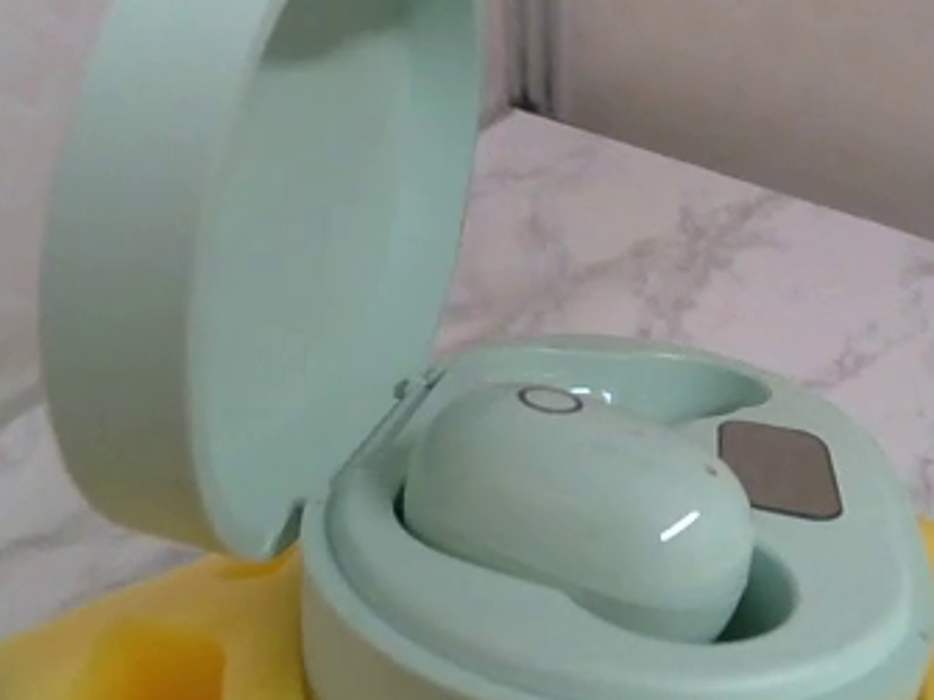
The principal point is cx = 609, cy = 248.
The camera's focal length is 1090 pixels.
Provide the 3D position vector of the smooth mint earbud in the camera's frame, axes x right, y up, z backward, in cm.
(-0.4, -1.3, -6.2)
